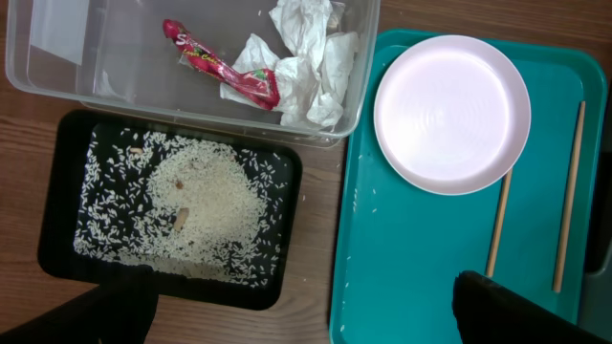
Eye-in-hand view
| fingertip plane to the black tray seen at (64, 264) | 21.3 centimetres. |
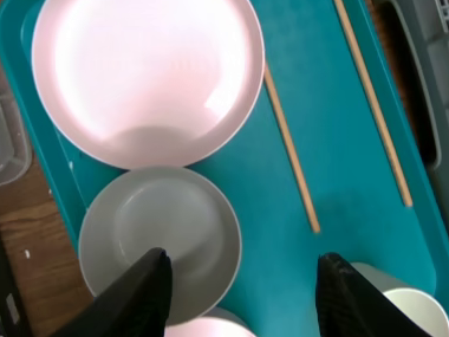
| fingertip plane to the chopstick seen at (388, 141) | 23.7 centimetres. |
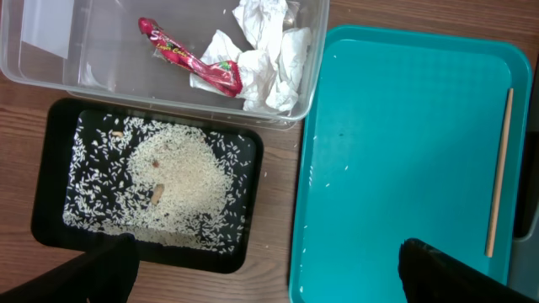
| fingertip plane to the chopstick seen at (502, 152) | 27.6 centimetres. |
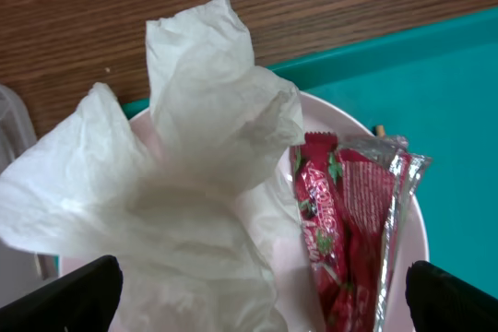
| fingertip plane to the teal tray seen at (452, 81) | 10.1 centimetres. |
